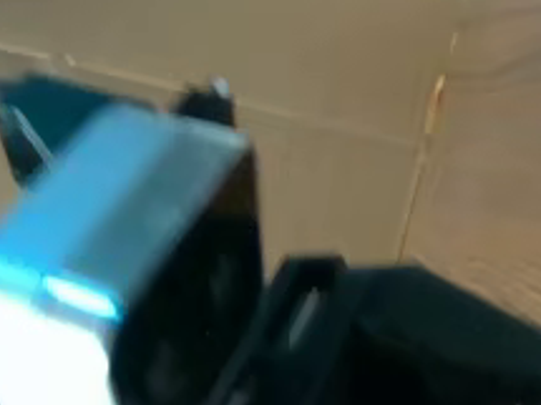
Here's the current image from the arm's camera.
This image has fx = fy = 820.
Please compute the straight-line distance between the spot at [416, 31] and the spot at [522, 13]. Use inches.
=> 6.3 inches.
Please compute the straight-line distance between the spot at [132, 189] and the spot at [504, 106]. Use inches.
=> 28.4 inches.
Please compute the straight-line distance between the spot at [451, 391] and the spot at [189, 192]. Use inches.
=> 3.0 inches.
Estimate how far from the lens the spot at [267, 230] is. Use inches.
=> 37.0 inches.
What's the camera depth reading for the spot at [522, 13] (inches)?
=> 31.3 inches.
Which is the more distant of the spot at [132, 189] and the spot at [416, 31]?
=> The spot at [416, 31].
